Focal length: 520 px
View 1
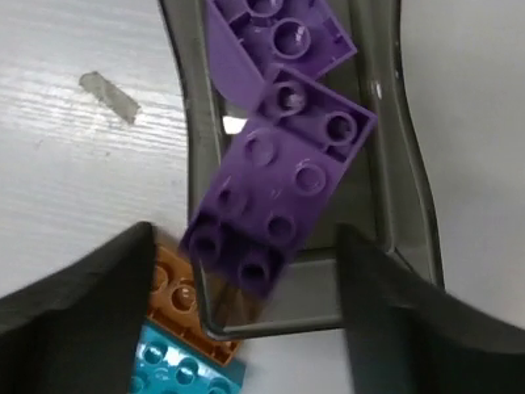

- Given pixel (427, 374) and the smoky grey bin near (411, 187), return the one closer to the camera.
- pixel (427, 374)
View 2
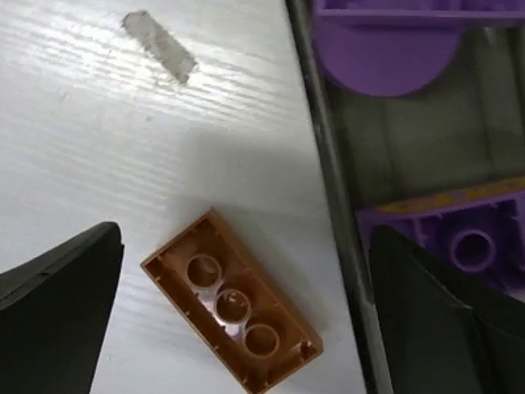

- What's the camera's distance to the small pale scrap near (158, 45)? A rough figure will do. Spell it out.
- eighteen centimetres
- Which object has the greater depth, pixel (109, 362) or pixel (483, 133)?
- pixel (109, 362)
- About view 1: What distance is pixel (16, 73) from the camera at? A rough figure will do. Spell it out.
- twenty-three centimetres
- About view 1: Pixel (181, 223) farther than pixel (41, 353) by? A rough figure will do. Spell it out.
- sixteen centimetres
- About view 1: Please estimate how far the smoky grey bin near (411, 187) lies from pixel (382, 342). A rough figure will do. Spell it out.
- fourteen centimetres
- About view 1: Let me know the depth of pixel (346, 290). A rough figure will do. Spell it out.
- thirteen centimetres
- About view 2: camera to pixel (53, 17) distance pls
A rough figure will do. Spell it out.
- eighteen centimetres
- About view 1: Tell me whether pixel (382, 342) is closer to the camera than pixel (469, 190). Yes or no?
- yes
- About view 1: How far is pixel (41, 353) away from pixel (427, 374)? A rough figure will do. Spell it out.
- five centimetres
